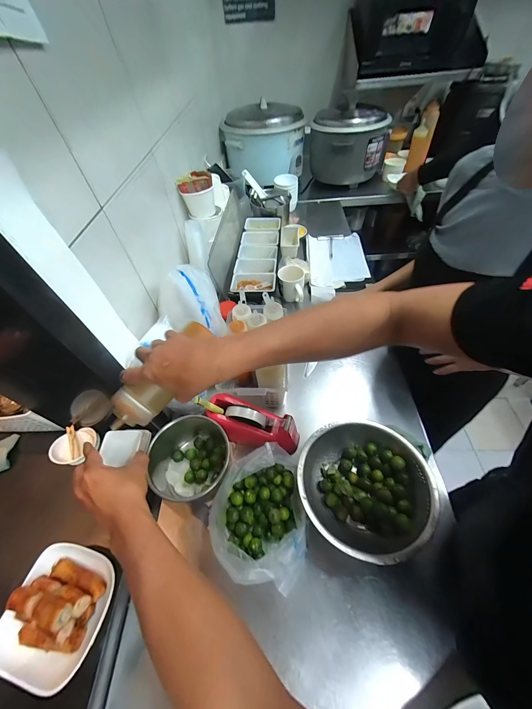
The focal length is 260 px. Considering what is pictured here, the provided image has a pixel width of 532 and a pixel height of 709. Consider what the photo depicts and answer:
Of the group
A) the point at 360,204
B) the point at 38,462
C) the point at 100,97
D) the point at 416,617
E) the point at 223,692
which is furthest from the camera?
the point at 360,204

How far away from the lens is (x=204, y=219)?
0.826 meters

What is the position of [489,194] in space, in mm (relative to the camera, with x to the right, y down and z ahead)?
(374, -268, 442)

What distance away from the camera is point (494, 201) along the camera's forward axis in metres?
0.436

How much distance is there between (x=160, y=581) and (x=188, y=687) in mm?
84

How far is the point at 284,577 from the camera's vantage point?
0.386m

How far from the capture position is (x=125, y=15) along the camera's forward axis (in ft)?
1.758

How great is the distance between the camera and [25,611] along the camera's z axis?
385mm

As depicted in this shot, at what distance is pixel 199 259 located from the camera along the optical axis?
815 millimetres

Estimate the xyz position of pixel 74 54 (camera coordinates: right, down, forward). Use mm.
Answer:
(-342, -535, 471)

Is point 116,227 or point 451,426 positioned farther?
point 451,426

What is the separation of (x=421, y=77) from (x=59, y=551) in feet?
6.516

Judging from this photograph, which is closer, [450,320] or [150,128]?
[450,320]

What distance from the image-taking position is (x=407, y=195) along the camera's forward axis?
126.9 cm

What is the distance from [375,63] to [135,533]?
177.4cm

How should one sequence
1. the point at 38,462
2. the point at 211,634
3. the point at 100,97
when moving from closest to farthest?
the point at 211,634 → the point at 100,97 → the point at 38,462

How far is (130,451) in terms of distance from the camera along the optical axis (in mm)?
457

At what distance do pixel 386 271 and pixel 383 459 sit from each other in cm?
146.7

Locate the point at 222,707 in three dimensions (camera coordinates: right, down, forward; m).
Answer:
(-0.035, 0.281, 0.210)

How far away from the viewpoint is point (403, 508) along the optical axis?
47.1cm

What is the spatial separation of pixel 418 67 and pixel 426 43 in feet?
0.221

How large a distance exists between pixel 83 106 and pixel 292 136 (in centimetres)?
103.3

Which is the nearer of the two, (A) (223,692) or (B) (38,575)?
(A) (223,692)
